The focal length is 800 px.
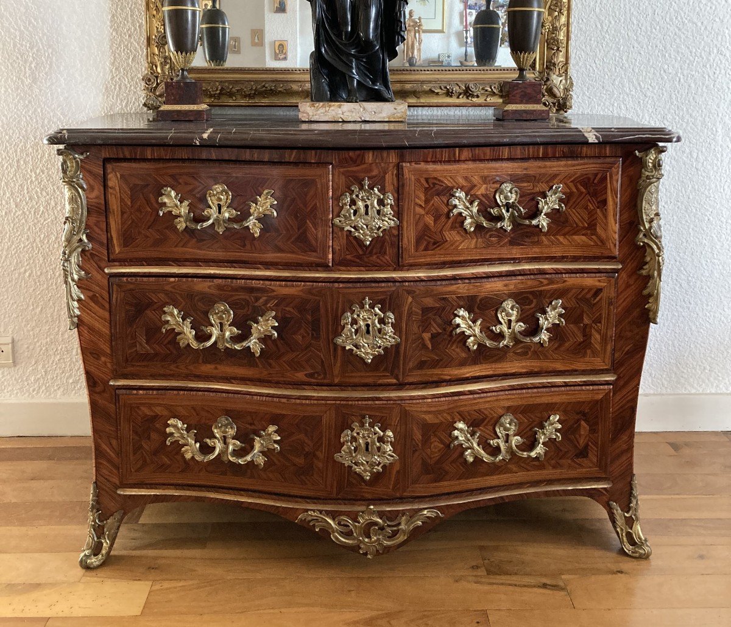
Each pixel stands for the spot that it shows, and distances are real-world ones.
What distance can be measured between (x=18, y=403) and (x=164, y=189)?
51.7 inches

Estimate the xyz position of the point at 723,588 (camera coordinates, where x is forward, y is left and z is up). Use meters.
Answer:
(1.87, -0.84, -0.65)

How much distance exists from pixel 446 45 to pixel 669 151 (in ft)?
2.61

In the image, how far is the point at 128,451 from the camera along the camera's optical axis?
1867 mm

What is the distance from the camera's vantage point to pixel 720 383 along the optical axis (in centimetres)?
271

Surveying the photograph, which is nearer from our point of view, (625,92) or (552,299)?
(552,299)

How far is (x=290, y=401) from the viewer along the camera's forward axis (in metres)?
1.79

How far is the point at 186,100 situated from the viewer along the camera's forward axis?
6.58ft

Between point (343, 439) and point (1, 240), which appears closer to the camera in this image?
point (343, 439)

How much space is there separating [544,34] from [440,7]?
327 mm

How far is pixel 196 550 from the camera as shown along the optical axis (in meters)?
2.03

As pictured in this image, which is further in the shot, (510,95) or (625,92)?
(625,92)

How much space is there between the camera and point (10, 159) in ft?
8.08

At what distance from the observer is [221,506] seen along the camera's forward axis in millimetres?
2254

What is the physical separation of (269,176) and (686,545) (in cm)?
140

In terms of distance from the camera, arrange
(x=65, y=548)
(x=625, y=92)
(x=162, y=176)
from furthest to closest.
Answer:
(x=625, y=92), (x=65, y=548), (x=162, y=176)

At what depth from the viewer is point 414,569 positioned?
6.40 ft

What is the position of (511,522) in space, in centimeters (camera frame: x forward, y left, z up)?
(216, -40, -57)

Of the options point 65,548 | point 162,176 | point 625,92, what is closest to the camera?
point 162,176

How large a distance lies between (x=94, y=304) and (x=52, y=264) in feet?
2.89

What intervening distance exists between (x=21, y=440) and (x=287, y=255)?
145cm

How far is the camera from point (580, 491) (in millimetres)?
1940

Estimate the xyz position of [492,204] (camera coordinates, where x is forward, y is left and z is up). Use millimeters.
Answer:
(1723, -274, 235)
